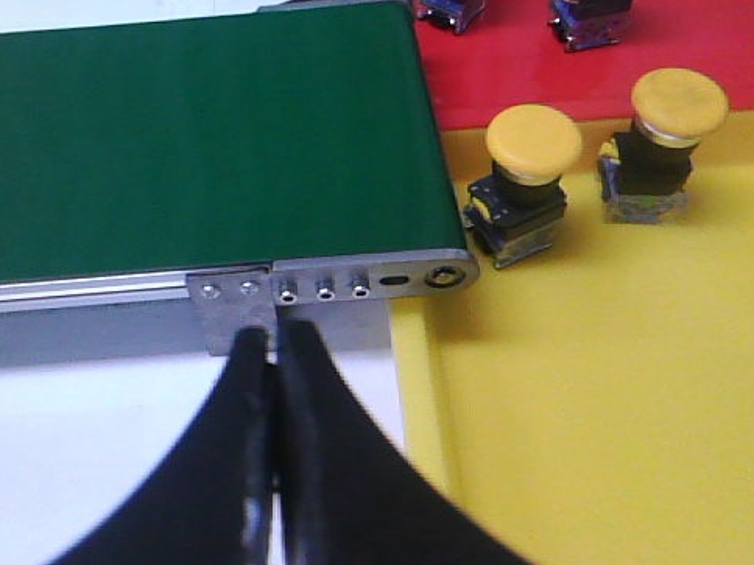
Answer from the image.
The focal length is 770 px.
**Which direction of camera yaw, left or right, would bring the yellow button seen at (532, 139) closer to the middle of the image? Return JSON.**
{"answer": "right"}

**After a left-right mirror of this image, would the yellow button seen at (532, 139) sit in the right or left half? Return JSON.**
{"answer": "left"}

